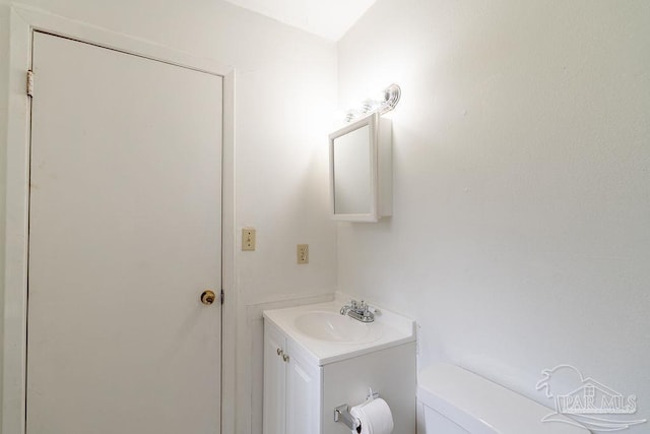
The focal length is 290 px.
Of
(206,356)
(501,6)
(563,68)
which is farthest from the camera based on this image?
(206,356)

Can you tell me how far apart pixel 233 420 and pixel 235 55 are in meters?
1.82

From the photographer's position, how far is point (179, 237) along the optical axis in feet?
4.47

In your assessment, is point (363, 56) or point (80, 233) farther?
point (363, 56)

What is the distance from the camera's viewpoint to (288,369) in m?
1.23

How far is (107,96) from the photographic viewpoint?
1229mm

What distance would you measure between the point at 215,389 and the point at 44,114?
1.38 m

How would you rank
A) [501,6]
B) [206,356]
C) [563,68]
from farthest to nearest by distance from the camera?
[206,356]
[501,6]
[563,68]

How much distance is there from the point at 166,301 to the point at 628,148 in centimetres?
165

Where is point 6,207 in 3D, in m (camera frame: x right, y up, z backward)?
(-1.15, 0.03, -1.06)

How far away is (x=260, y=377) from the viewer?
1512mm

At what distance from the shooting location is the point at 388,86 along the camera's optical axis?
141 centimetres

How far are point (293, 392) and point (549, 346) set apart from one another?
92 cm

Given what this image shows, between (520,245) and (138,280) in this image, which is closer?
(520,245)

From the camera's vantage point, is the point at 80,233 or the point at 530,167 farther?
the point at 80,233

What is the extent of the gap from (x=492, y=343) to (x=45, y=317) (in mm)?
1625

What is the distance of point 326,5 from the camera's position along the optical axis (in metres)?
1.53

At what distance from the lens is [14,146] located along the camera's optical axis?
1.07m

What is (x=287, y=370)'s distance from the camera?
4.08 feet

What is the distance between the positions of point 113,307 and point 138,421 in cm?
51

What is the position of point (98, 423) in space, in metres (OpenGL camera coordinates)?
(-0.92, -0.84, -1.20)

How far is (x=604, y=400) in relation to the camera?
28.2 inches

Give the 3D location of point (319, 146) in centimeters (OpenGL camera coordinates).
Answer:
(-3, 41, -172)
